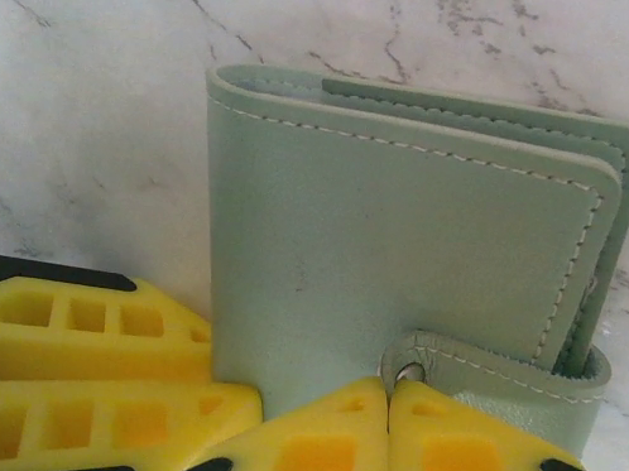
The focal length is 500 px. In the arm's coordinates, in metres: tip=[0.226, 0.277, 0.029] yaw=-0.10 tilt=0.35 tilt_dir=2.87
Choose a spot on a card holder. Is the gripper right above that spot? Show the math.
Card holder: at (398, 227)
Going straight down, the gripper lands at: (420, 344)
Error right in the picture ≈ -0.001 m
Error up in the picture ≈ 0.033 m
Picture right, in the arm's axes = (cos(yaw), sin(yaw)) = (cos(-0.10), sin(-0.10)) = (0.995, -0.100)
Picture up, in the arm's axes = (-sin(yaw), cos(yaw)) = (0.100, 0.995)
Move = error right × picture right + error up × picture up = -0.001 × (0.995, -0.100) + 0.033 × (0.100, 0.995) = (0.002, 0.033) m
New position = tip + move = (0.226, 0.277) + (0.002, 0.033) = (0.228, 0.310) m
Distance to move = √(0.002² + 0.033²) = 0.033 m
Lined up (within 0.02 m)? 0.033 ≥ 0.02, so no
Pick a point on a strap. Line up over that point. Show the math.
Strap: at (552, 407)
Going straight down, the gripper lands at: (420, 344)
Error right in the picture ≈ 0.030 m
Error up in the picture ≈ 0.004 m
Picture right, in the arm's axes = (cos(yaw), sin(yaw)) = (cos(-0.10), sin(-0.10)) = (0.995, -0.100)
Picture up, in the arm's axes = (-sin(yaw), cos(yaw)) = (0.100, 0.995)
Move = error right × picture right + error up × picture up = 0.030 × (0.995, -0.100) + 0.004 × (0.100, 0.995) = (0.030, 0.001) m
New position = tip + move = (0.226, 0.277) + (0.030, 0.001) = (0.256, 0.278) m
Distance to move = √(0.030² + 0.001²) = 0.030 m
Lined up to begin with (within 0.02 m)? 0.030 ≥ 0.02, so no
